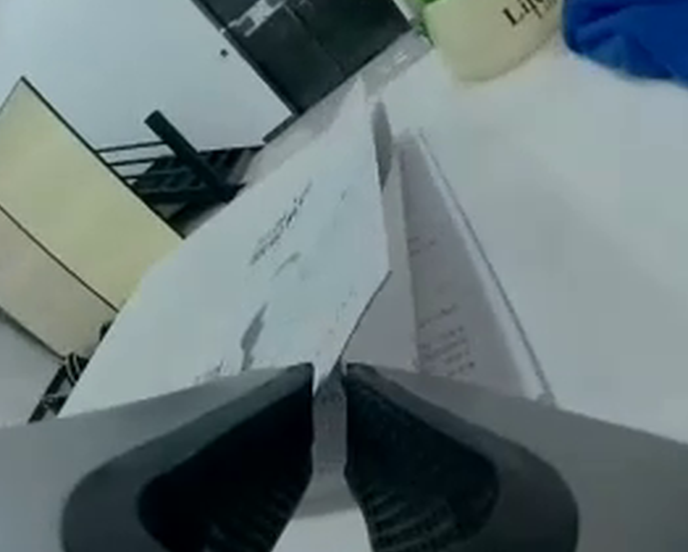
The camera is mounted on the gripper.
What's the depth to point x=114, y=53 in meters?
4.30 m
What's the camera depth reading for point x=657, y=322 in meters?
0.11 m
Depth of point x=64, y=327 from the viewer in meters?
2.79 m
